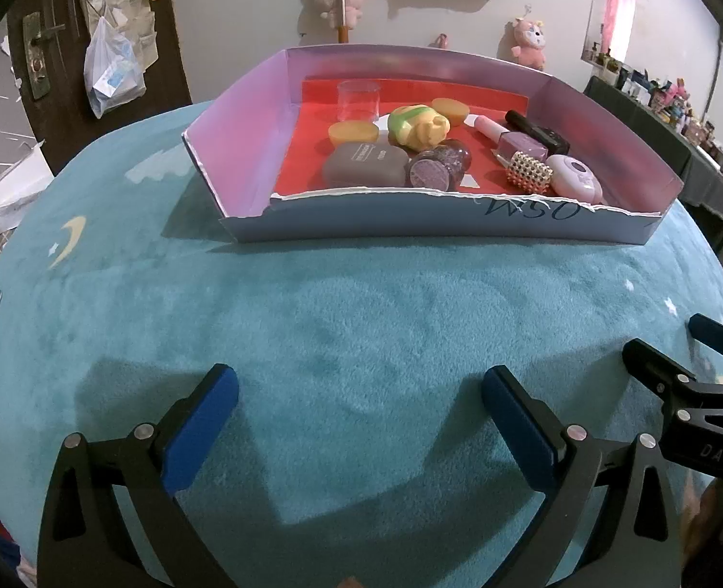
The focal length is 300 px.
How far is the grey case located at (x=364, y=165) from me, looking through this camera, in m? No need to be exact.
Approximately 0.16 metres

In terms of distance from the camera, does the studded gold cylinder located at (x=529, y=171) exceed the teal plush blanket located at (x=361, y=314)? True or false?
True

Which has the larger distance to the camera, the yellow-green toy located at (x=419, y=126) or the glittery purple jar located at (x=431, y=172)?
The yellow-green toy

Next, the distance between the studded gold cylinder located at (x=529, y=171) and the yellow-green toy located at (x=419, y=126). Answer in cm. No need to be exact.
Approximately 8 centimetres

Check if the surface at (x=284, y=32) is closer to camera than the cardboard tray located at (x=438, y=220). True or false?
False

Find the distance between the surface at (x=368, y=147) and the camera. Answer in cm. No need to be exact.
Approximately 17 centimetres

